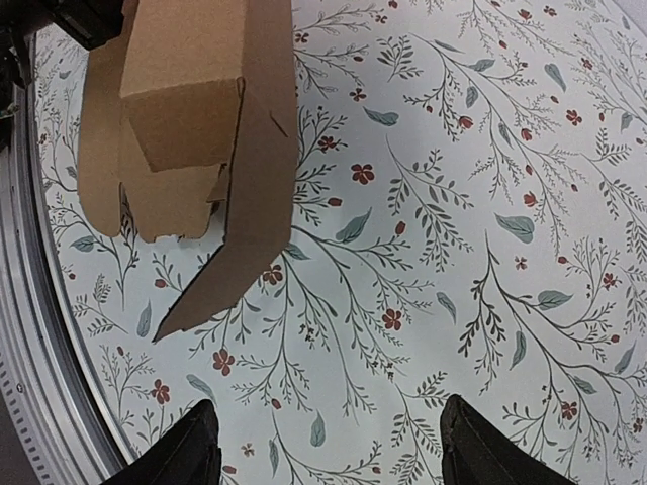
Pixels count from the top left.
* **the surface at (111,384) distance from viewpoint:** 23.4 cm
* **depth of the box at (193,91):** 10.5 cm
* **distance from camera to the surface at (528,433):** 19.6 cm
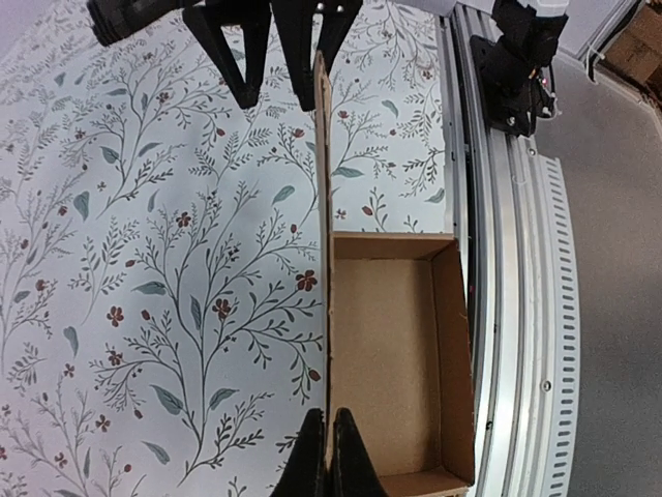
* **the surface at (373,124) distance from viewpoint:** 36.5 cm
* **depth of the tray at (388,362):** 25.0 cm
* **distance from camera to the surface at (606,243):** 35.3 cm
